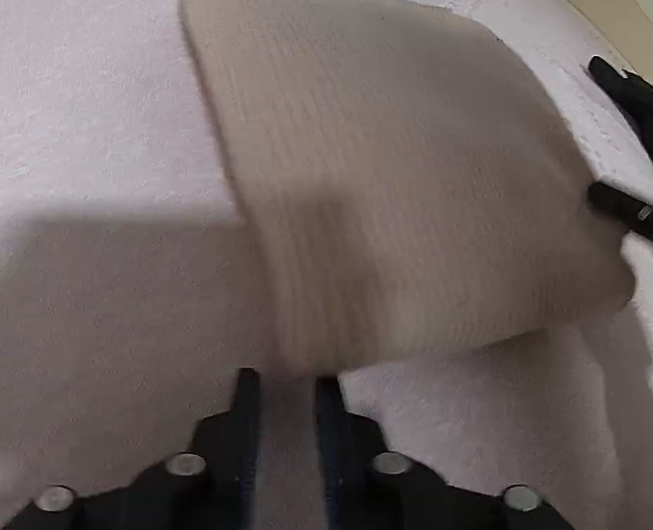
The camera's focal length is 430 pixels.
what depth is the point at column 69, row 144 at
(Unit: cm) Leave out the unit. 14.0
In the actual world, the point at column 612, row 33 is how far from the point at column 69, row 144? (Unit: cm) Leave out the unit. 178.6
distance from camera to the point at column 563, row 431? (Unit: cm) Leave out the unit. 16.5
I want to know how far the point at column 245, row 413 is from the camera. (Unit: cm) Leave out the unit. 8.9
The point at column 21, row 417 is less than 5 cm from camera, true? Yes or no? no
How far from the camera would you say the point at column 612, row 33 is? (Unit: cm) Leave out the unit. 118.0
